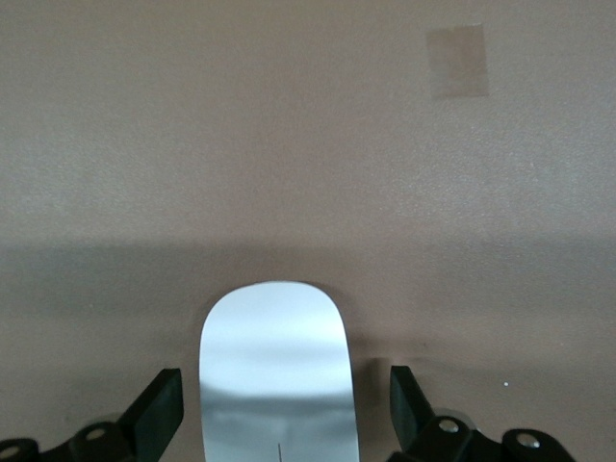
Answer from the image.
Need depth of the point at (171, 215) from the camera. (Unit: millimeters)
approx. 148 millimeters
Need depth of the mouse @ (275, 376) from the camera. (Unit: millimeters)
approx. 143 millimeters
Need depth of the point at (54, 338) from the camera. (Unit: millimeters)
approx. 151 millimeters
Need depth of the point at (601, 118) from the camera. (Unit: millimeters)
approx. 143 millimeters
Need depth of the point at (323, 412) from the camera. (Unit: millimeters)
approx. 142 millimeters
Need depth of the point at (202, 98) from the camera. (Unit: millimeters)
approx. 146 millimeters
